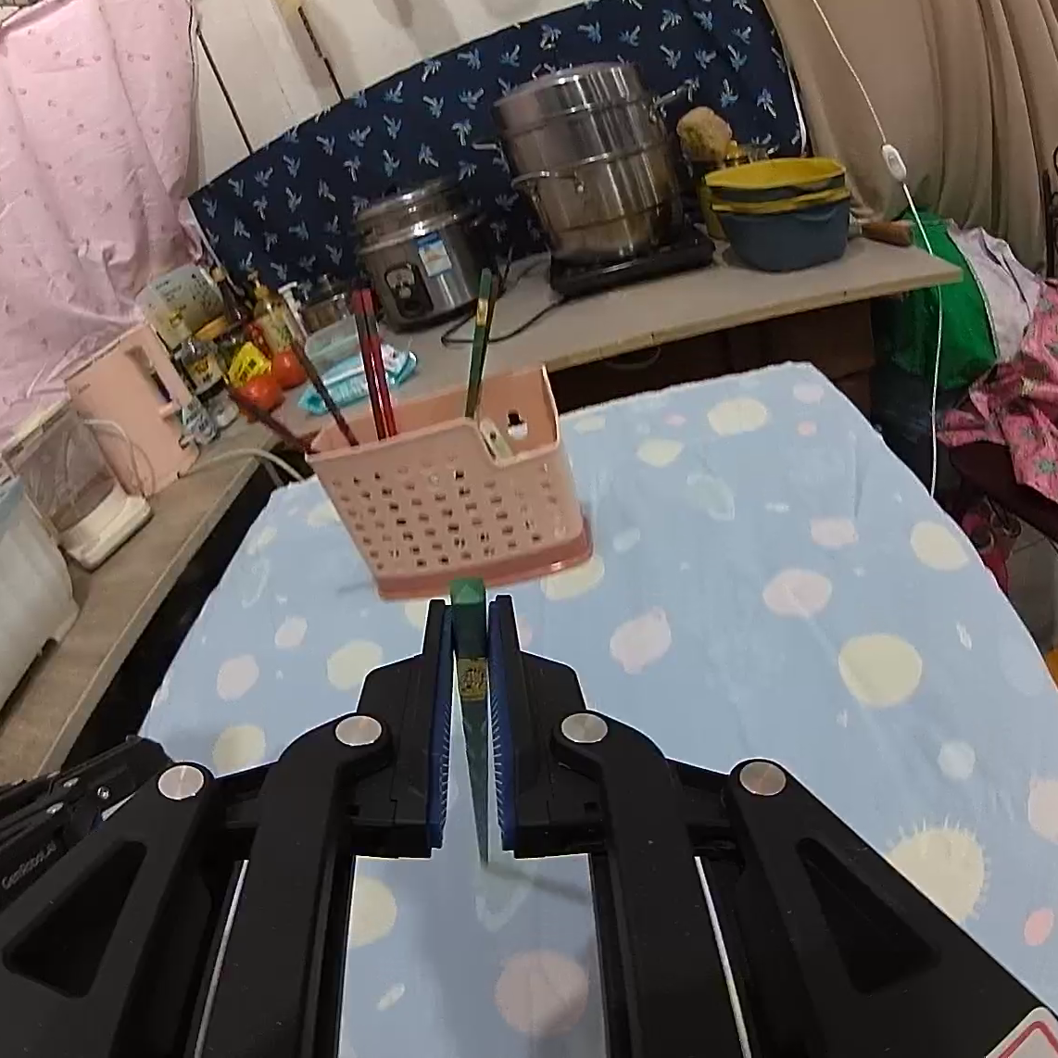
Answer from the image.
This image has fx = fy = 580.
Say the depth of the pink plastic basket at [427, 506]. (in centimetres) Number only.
42.4
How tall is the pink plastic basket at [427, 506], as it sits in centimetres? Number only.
13.9
